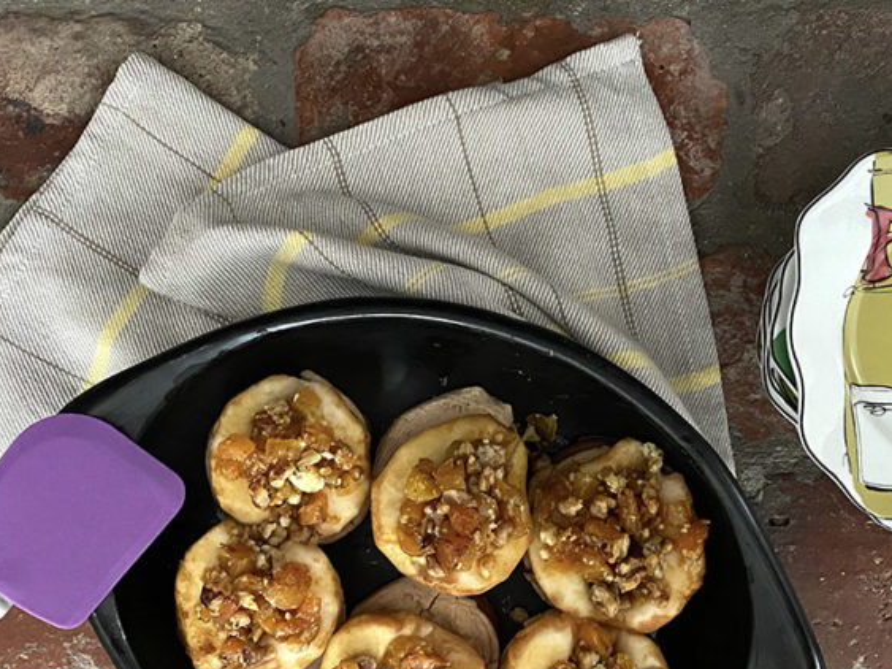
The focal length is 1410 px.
Where along the depth axis is the red brick at (493, 53), counting from the camera, in m? Digits only. Answer: 0.68
Where along the depth axis is the roasted pear half at (452, 495), counting from the camera, in m? Digits only. Answer: 0.60
Where along the depth axis is the purple silicone spatula, counting from the camera, in m? Digits only. Answer: 0.60
Where along the depth axis is the folded napkin, counting from the camera, in m? Digits only. Answer: 0.64
Give me the width of the roasted pear half at (452, 495), please. Use m. Digits only. Answer: 0.07
Check the length of the red brick at (493, 53). Use m. Digits only. Answer: 0.21
